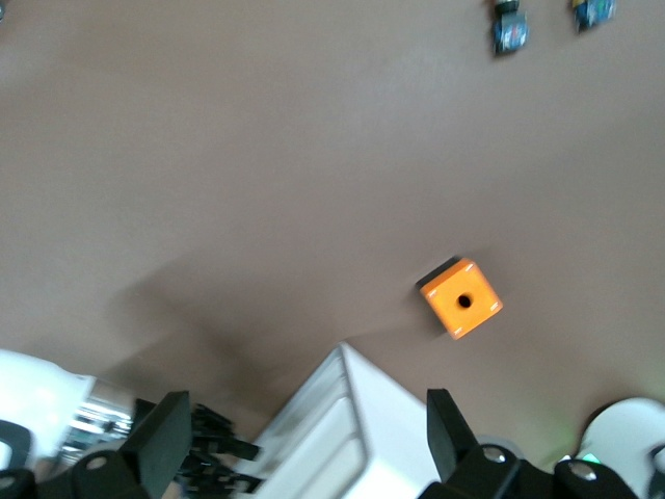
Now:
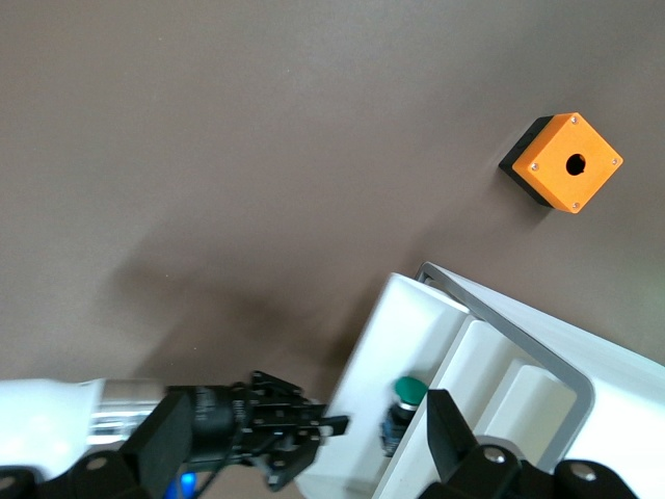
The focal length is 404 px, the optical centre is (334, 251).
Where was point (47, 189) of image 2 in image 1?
[70, 208]
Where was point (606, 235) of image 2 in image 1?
[492, 359]
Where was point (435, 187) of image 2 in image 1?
[364, 286]
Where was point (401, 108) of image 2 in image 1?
[351, 221]
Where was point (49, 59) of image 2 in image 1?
[104, 120]
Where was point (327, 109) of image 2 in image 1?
[295, 207]
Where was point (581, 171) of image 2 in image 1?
[468, 306]
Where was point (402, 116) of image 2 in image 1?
[350, 227]
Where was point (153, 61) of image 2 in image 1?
[177, 141]
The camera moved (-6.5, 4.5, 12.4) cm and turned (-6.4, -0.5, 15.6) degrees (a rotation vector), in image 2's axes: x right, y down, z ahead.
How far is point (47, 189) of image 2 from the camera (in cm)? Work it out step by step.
Same point in image 1: (70, 208)
Lens distortion: small
Corrected for the turn = (70, 208) rotated by (6.4, 0.5, -15.6) degrees = (65, 236)
Shift in y = 236 − 189 = 47 px
Pixels from centre = 236 − 251 = -15 px
Depth = (focal length × move down − pixels from centre × move ahead) / shift = (404 × 4.5 − (-15) × 12.4) / 47 = (1818 − (-186)) / 47 = 2004 / 47 = 42.6 cm
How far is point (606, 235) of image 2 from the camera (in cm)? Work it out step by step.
Same point in image 1: (492, 359)
Lens distortion: small
Corrected for the turn = (492, 359) rotated by (6.4, 0.5, -15.6) degrees = (510, 267)
Shift in x = 510 − 606 = -96 px
Pixels from centre = 510 − 334 = 176 px
Depth = (focal length × move right − pixels from centre × move ahead) / shift = (404 × (-6.5) − 176 × 12.4) / (-96) = (-2626 − 2182.4) / (-96) = -4808.4 / (-96) = 50.1 cm
